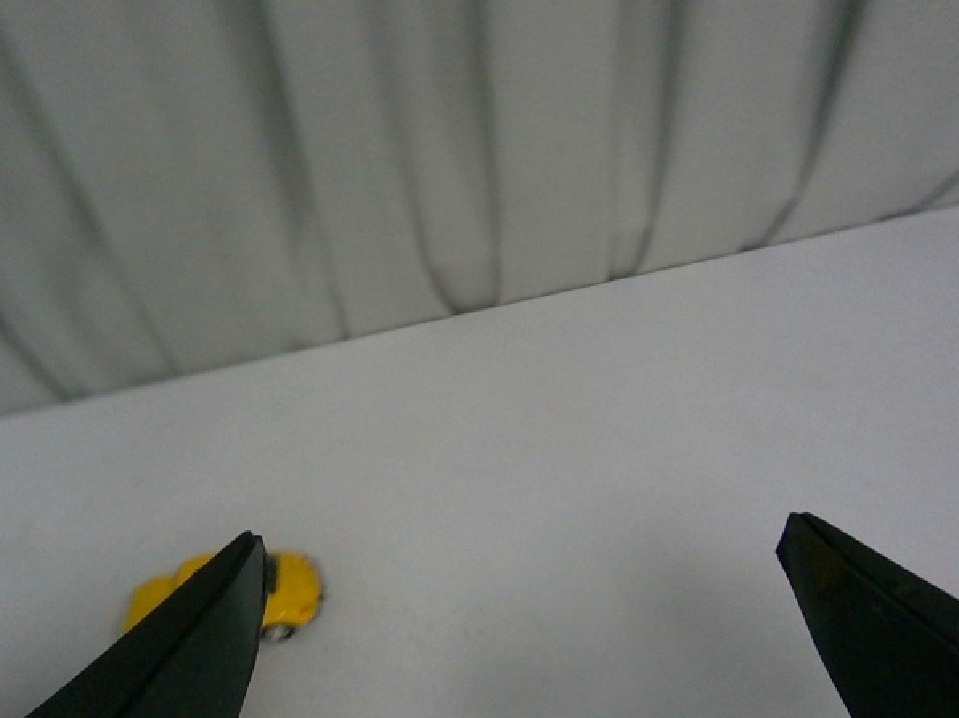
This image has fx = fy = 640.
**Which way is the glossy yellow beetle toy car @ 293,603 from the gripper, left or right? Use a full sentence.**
Measured against the claw, the glossy yellow beetle toy car @ 293,603 lies left.

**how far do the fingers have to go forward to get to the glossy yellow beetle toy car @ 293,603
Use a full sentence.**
Along the gripper's pointing direction, the glossy yellow beetle toy car @ 293,603 lies ahead of the fingertips by 6.6 in.

